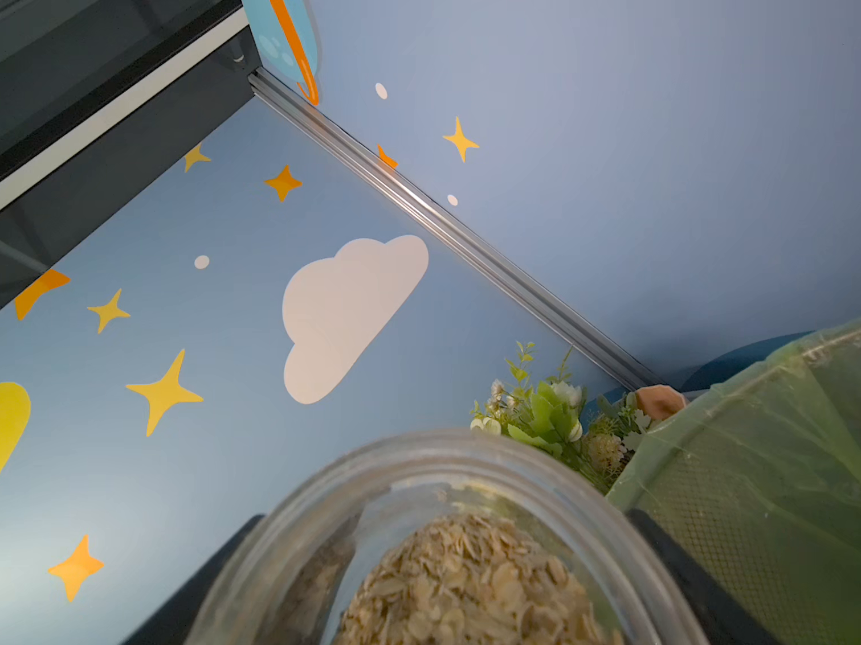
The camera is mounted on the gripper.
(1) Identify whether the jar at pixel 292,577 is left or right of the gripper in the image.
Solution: Left.
